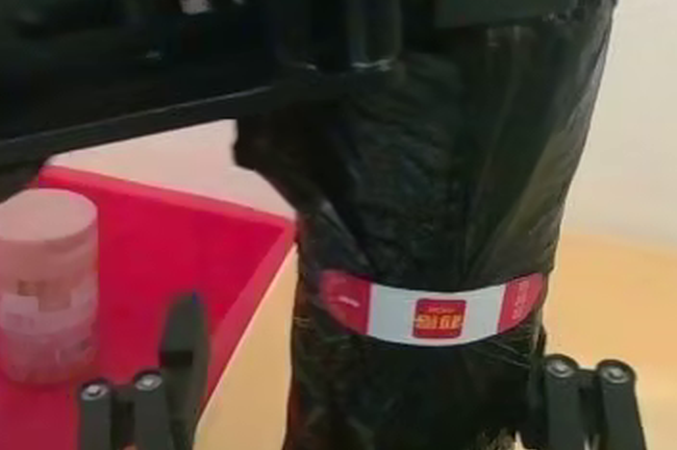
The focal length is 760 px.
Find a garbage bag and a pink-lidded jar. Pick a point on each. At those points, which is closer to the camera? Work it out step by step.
Garbage bag: at (424, 183), depth: about 10.5 cm
Pink-lidded jar: at (39, 237), depth: about 32.3 cm
Depths: 10.5 < 32.3
Closer to the camera: garbage bag
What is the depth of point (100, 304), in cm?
40.8
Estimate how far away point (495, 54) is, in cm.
10.1
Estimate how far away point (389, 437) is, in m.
0.126
